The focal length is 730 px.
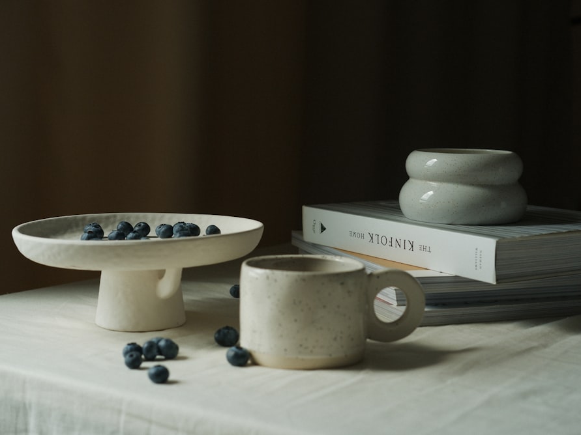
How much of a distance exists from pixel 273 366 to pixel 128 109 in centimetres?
81

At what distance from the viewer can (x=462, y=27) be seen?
1.73 meters

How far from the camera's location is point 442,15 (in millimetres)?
1696

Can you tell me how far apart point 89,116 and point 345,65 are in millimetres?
652

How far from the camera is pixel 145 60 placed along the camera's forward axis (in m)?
1.34

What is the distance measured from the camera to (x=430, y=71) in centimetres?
170

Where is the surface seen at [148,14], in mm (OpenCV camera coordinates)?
(-259, -370, 1332)

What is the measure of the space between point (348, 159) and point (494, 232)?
91cm

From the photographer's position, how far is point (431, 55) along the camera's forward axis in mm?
1697

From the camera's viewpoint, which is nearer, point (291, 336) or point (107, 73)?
point (291, 336)

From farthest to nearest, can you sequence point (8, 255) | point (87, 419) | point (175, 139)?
point (175, 139), point (8, 255), point (87, 419)

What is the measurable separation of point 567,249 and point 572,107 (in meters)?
1.12

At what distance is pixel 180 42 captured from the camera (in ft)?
4.58

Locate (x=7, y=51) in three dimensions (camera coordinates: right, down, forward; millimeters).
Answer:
(-439, -258, 1138)

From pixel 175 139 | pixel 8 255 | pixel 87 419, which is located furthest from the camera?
pixel 175 139

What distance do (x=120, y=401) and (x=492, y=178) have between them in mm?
496

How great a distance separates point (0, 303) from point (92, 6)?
1.94ft

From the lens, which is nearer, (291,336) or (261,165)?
(291,336)

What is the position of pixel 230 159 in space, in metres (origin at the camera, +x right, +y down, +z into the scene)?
(-0.12, -0.12, 1.52)

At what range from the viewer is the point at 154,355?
2.11 ft

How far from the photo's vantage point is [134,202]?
134 centimetres

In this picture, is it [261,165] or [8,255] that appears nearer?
[8,255]

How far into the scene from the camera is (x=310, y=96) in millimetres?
1703
